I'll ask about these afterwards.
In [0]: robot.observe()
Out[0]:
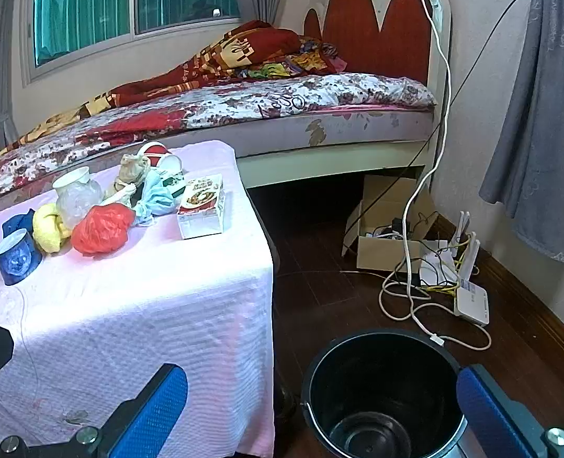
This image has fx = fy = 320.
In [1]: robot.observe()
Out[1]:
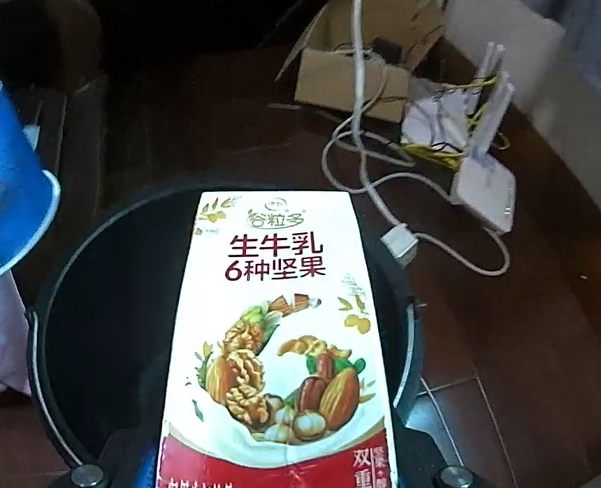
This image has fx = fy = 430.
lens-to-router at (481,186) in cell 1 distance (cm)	64.2
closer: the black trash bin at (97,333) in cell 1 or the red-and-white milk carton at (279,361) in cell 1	red-and-white milk carton
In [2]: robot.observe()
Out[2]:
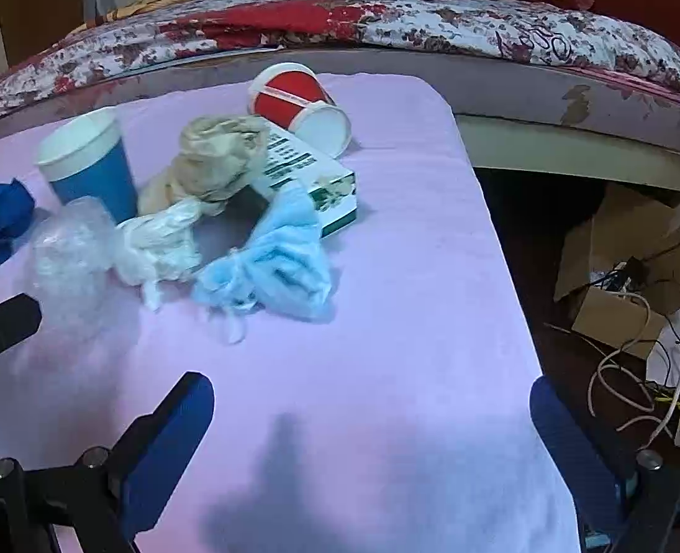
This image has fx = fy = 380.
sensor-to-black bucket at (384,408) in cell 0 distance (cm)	53.6
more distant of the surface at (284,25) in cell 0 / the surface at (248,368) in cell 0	surface at (284,25) in cell 0
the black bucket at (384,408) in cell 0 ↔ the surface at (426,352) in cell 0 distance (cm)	18.1
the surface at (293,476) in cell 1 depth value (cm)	7.7
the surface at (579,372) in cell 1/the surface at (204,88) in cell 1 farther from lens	surface at (204,88) in cell 1
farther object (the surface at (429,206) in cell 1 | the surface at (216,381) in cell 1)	surface at (429,206) in cell 1
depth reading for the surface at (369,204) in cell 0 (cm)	113.2
